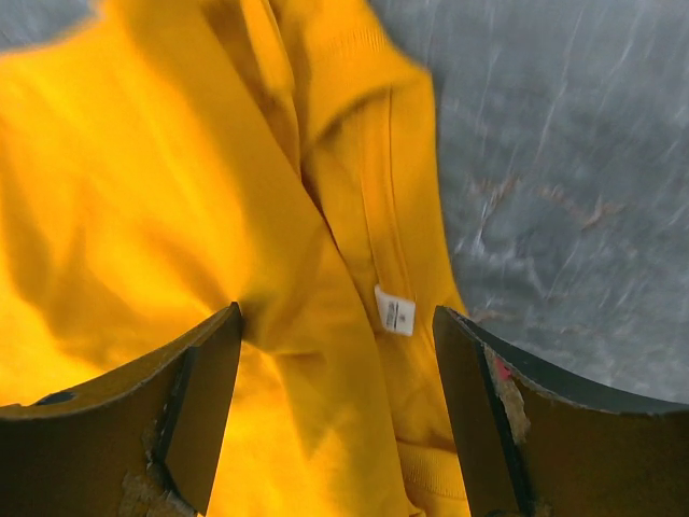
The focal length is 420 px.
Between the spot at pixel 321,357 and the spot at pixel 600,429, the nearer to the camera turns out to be the spot at pixel 600,429.
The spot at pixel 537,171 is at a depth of 5.6 inches.
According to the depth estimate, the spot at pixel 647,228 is 5.4 inches from the camera.
